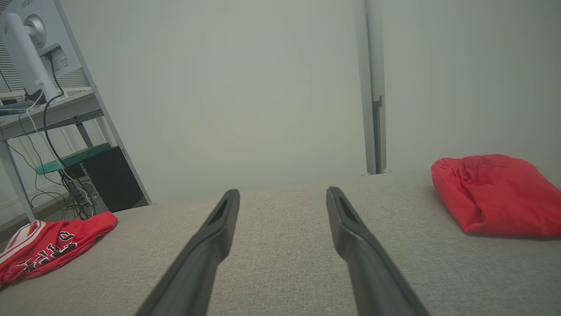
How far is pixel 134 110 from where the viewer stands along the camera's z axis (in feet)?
2.671

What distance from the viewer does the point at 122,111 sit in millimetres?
822

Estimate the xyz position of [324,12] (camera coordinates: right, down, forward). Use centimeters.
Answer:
(12.6, -46.8, 61.1)

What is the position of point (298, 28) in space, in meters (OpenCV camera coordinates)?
(0.053, -0.436, 0.638)

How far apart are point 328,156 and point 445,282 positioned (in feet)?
1.937

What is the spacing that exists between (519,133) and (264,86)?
83.2 centimetres

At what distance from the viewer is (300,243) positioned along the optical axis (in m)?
0.308

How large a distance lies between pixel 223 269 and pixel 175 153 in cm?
69.7

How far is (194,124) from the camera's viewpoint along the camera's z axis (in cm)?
80.4

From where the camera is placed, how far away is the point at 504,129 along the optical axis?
2.153 ft

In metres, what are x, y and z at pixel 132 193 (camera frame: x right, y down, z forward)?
(-1.207, 0.150, 1.743)

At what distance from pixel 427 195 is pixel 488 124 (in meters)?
0.538

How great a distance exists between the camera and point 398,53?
626 millimetres

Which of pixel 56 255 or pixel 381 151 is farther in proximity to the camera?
pixel 381 151

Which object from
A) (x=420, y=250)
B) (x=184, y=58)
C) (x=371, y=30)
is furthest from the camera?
(x=184, y=58)

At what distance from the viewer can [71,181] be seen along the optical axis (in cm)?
133.7

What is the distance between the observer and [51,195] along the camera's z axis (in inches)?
80.60

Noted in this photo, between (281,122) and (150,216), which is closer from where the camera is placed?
(150,216)

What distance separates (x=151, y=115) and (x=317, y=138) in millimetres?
624

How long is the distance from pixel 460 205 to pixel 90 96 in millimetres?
1203

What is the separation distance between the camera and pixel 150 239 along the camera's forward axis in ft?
1.337

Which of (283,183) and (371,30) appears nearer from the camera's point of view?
(371,30)

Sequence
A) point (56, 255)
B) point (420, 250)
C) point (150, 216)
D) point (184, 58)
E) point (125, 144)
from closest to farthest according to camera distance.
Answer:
point (420, 250) < point (56, 255) < point (150, 216) < point (184, 58) < point (125, 144)
